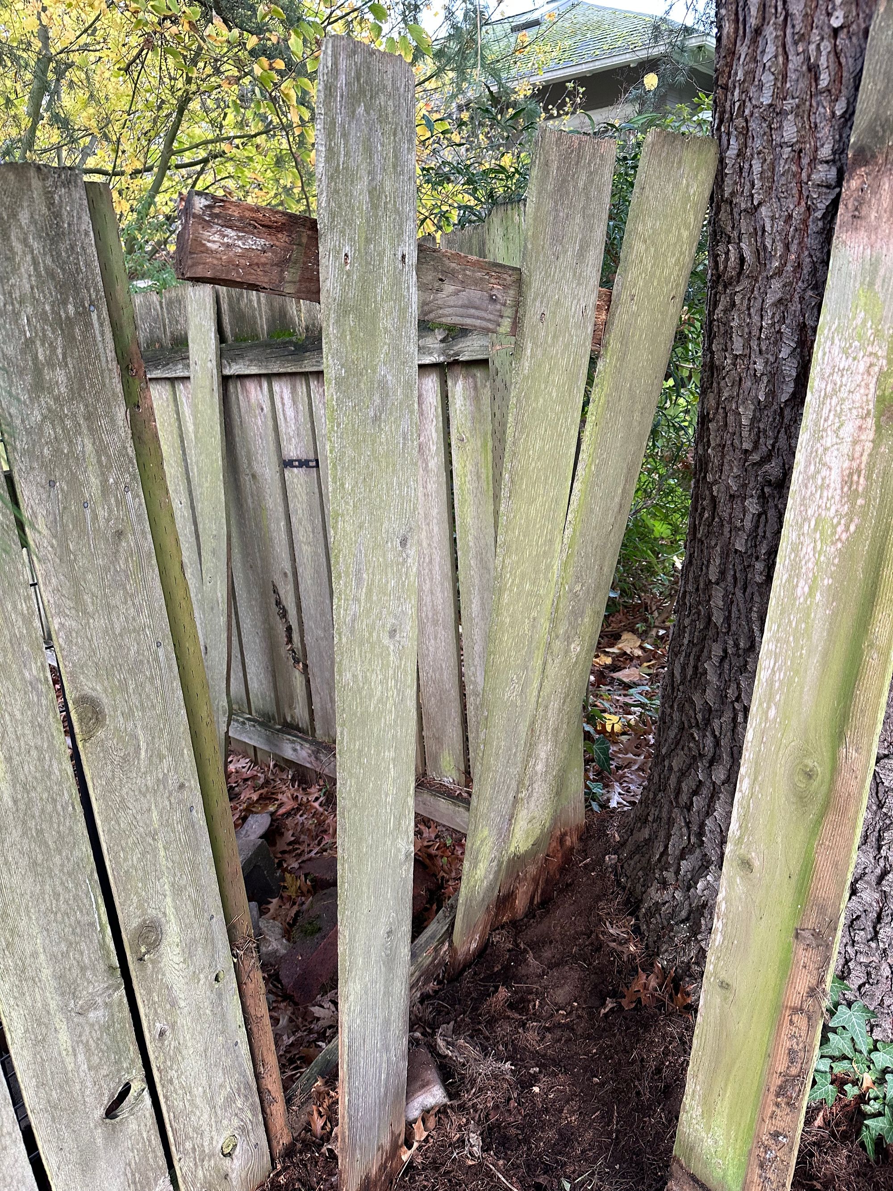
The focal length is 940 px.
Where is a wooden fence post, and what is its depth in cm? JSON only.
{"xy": [189, 668], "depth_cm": 133.2}
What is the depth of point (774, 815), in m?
1.352
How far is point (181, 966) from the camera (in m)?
1.361
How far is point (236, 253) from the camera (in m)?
1.199
